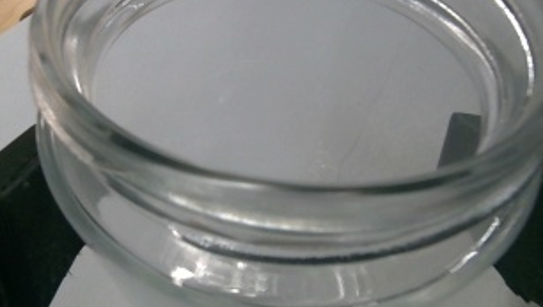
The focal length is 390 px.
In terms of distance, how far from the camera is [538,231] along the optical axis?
0.256 ft

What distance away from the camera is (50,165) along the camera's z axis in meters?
0.075

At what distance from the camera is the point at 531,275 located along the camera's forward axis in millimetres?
79

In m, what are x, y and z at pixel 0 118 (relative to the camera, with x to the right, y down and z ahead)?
(-0.184, -0.024, 0.249)

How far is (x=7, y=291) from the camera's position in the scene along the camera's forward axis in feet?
0.224

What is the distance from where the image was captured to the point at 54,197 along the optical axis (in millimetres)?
75

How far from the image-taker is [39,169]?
0.073 metres

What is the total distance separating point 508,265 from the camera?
8.4 centimetres

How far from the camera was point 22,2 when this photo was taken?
367mm

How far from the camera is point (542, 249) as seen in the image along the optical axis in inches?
3.02

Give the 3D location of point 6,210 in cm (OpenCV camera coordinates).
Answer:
(-4.7, 1.0, 6.4)
